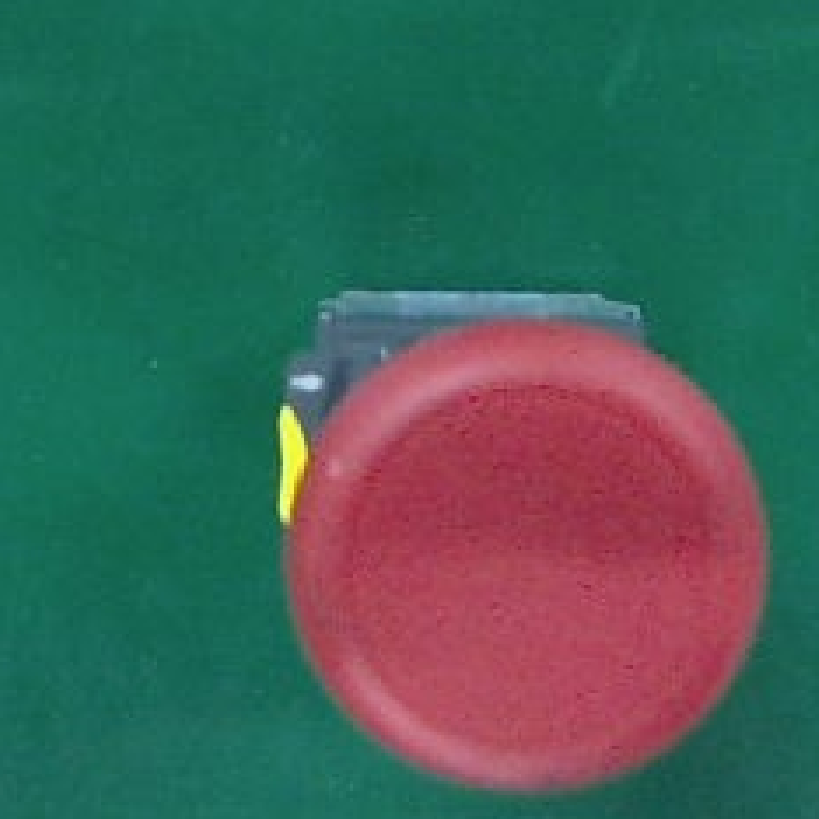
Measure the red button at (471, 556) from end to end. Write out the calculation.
True size ≈ 4.2 cm
Edge pixels: (288, 556), (764, 556)
Size in pixels = 764 - 288 = 476 px
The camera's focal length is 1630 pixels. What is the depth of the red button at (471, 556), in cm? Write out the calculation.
Depth = focal length * true size / size in pixels = 1630 * 4.2 / 476 = 14.4 cm
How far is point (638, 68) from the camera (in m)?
0.19
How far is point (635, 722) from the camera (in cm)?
14.3
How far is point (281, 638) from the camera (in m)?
0.20
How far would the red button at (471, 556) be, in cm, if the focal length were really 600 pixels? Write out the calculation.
Depth = focal length * true size / size in pixels = 600 * 4.2 / 476 = 5.3 cm
